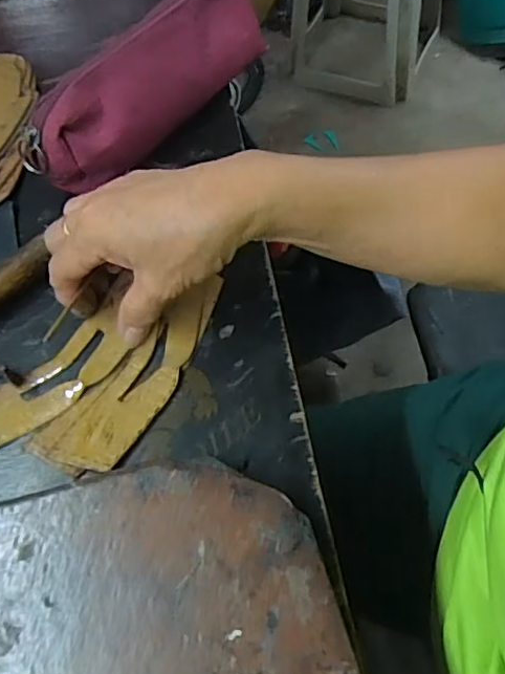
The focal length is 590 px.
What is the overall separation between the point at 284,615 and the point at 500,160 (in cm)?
26.3

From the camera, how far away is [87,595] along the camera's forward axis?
286 mm

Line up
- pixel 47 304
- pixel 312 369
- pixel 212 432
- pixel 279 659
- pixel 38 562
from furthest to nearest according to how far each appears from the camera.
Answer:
pixel 312 369 > pixel 47 304 > pixel 212 432 > pixel 38 562 > pixel 279 659

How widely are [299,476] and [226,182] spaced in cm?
15.8

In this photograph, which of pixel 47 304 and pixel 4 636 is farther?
pixel 47 304

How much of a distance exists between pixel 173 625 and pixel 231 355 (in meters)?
0.14

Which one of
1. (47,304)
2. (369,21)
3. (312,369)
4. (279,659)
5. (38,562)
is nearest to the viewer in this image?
(279,659)

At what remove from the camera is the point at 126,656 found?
27.3 centimetres

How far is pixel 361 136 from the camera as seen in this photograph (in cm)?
143.6

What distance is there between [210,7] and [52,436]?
1.078 ft

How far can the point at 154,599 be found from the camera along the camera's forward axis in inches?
11.13

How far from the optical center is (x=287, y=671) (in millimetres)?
264

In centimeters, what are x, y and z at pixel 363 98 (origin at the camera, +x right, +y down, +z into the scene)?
(29.0, -62.7, 146.4)

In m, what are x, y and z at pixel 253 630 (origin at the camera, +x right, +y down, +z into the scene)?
(0.001, 0.126, 0.272)

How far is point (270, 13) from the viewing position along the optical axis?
5.497ft

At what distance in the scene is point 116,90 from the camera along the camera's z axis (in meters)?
0.39

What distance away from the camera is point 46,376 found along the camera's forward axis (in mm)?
362

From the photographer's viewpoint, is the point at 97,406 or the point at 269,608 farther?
the point at 97,406

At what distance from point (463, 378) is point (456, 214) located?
0.20m

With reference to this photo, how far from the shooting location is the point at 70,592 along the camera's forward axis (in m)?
0.29

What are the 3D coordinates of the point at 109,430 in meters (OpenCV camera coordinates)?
(-0.078, 0.050, 0.338)
